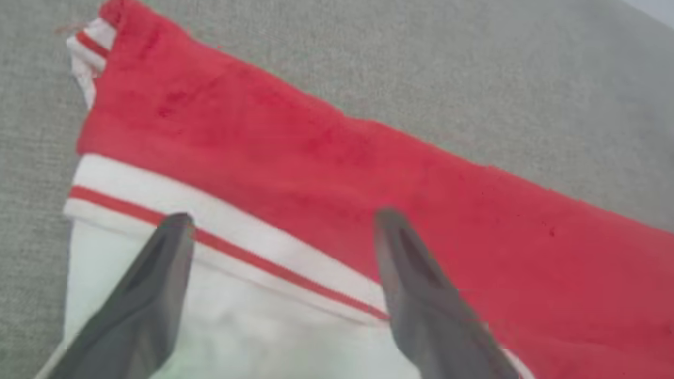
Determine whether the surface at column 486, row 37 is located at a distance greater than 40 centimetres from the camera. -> No.
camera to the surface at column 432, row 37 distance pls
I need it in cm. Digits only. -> 27.0
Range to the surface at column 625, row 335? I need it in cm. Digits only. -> 23.3
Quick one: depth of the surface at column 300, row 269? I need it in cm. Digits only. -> 16.0
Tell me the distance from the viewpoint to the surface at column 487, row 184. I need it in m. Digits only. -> 0.224
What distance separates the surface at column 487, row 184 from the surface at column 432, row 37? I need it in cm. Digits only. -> 9.9
